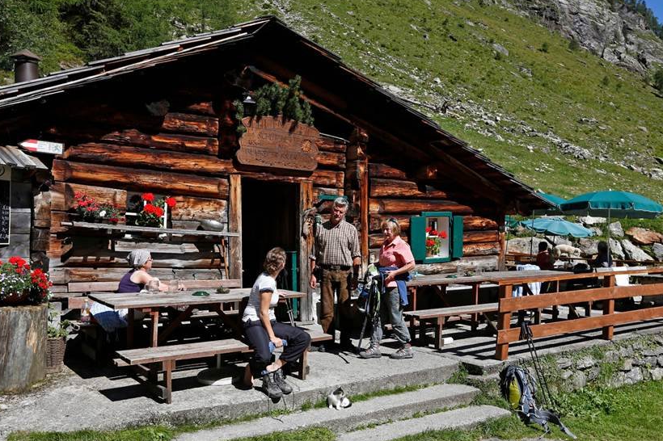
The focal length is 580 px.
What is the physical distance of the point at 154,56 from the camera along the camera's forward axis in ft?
26.5

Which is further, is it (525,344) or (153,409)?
(525,344)

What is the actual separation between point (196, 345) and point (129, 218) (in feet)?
9.93

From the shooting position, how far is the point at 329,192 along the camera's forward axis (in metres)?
10.0

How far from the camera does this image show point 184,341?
7932 mm

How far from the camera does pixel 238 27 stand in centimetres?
865

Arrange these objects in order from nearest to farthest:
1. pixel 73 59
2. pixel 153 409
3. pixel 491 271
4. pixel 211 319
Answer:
pixel 153 409 → pixel 211 319 → pixel 491 271 → pixel 73 59

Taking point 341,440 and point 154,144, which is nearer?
point 341,440

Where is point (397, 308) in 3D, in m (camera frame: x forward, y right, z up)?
(7.59, 0.87, -1.16)

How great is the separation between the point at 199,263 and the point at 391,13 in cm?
5283

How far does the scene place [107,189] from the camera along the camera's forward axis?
319 inches

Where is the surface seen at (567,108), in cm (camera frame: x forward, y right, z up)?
(4525, 1872, 886)

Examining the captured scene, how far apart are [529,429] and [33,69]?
9808mm

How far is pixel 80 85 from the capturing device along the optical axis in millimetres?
7222

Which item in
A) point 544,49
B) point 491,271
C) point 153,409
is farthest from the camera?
point 544,49

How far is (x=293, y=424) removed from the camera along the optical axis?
17.8ft

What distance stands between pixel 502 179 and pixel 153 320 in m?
7.73

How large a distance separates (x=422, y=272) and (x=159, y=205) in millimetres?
5033

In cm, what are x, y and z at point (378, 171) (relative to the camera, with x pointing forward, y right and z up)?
(1055, 87, 89)

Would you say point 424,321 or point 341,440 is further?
point 424,321

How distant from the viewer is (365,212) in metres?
10.2

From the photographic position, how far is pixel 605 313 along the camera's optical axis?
9.21 meters

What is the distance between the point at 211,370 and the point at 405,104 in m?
5.71
